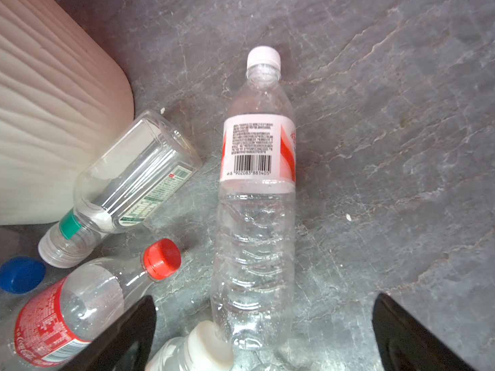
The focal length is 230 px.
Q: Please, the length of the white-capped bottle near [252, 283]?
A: About 226 mm
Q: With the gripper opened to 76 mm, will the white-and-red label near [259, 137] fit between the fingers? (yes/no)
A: Yes
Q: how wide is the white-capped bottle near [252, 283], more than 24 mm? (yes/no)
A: Yes
